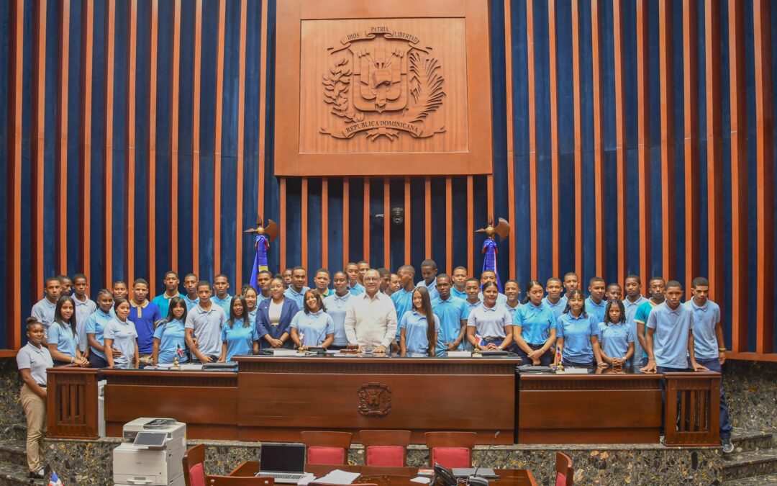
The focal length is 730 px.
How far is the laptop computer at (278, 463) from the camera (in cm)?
404.7
